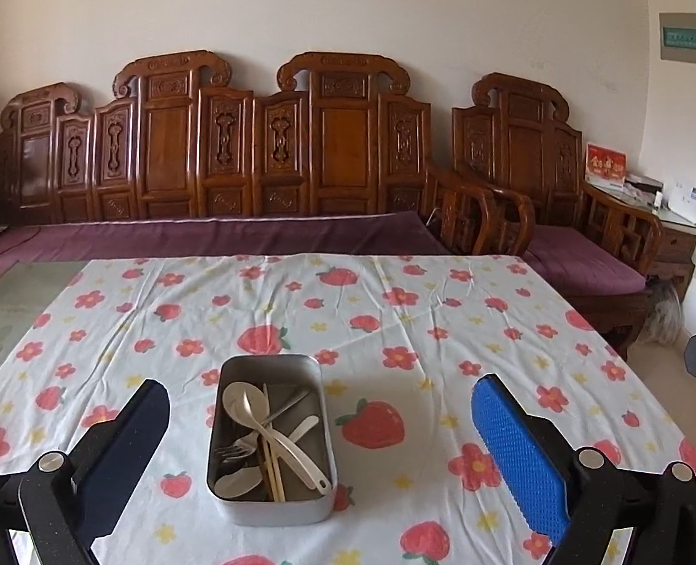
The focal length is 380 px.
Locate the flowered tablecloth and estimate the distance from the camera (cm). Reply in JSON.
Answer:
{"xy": [384, 323], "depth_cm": 63.4}

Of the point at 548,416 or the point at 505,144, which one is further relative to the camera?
the point at 505,144

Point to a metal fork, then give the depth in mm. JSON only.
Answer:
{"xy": [233, 451], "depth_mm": 382}

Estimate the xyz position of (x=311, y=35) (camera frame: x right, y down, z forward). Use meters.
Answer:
(-0.130, -0.974, 1.256)

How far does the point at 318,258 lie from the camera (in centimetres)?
84.0

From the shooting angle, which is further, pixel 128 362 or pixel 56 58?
pixel 56 58

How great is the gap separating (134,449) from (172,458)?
34.8 cm

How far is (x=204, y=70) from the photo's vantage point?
124.0 cm

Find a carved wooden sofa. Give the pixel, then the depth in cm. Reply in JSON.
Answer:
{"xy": [224, 163], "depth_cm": 135.0}

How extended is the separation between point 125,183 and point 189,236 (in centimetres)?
45.6

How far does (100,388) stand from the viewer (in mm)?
433

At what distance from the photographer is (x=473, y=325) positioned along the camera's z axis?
641 millimetres

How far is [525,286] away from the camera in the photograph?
0.785 metres

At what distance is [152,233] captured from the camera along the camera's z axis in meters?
1.213

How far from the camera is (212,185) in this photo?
1364mm

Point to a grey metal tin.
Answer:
[315, 496]

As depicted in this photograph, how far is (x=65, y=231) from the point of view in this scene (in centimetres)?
120.2

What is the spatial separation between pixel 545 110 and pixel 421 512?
67.00 inches

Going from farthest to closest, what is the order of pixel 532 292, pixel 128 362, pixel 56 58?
pixel 56 58
pixel 532 292
pixel 128 362

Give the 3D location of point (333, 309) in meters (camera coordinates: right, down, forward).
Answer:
(-0.026, 0.048, 0.662)

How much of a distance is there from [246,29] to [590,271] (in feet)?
5.084
